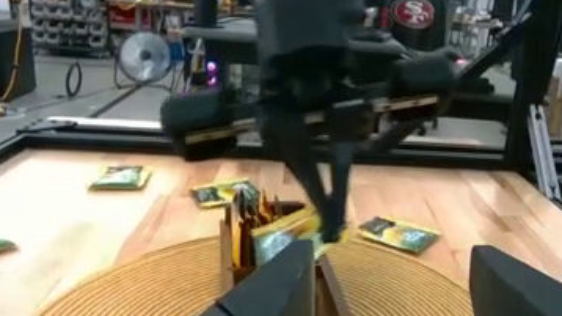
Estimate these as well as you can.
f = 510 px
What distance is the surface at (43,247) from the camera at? Approximately 481mm.
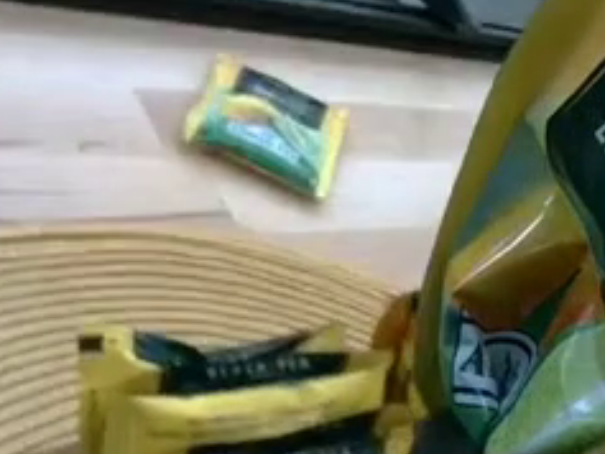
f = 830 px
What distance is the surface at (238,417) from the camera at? Approximately 159mm.
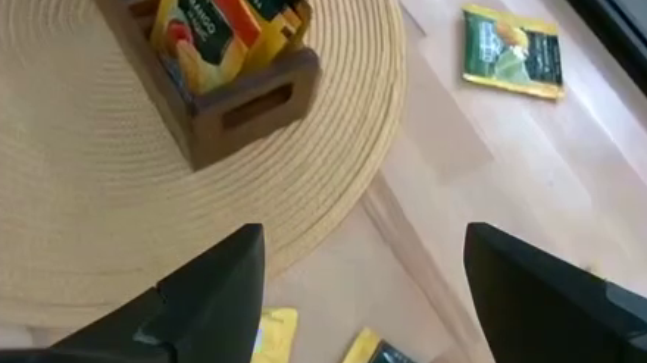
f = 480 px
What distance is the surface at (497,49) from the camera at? Approximately 331mm.
